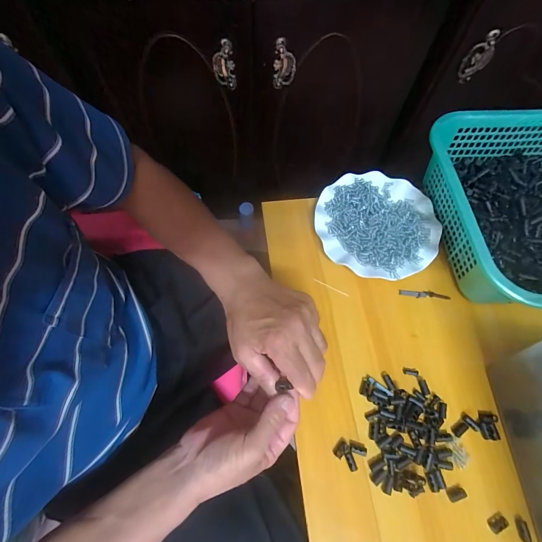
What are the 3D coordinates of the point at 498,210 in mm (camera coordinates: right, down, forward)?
(326, -86, 437)

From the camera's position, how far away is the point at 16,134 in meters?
0.221

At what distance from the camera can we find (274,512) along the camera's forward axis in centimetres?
35.9

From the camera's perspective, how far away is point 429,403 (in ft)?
1.200

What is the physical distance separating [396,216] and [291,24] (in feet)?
1.224

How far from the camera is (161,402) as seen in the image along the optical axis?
1.442 ft

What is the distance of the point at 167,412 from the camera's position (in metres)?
0.438

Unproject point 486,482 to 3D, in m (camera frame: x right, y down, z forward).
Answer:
(0.242, 0.239, 0.334)

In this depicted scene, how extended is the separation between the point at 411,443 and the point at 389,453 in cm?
3.0

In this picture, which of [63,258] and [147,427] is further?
[147,427]

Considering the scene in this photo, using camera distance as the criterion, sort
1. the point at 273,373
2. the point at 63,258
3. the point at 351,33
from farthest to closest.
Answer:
1. the point at 351,33
2. the point at 273,373
3. the point at 63,258

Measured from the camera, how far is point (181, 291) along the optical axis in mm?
468

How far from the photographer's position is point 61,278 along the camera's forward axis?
0.259m

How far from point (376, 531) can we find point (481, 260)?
328 millimetres

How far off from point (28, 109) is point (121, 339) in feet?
0.783

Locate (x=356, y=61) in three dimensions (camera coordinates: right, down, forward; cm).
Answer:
(16.7, -40.8, 60.1)

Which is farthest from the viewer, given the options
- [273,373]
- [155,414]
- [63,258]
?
[155,414]

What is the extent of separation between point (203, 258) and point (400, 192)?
33.5 centimetres

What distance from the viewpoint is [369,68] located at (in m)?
0.614

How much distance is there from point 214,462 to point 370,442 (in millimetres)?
190

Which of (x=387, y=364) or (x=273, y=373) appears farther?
(x=387, y=364)

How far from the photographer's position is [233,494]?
37.0 cm
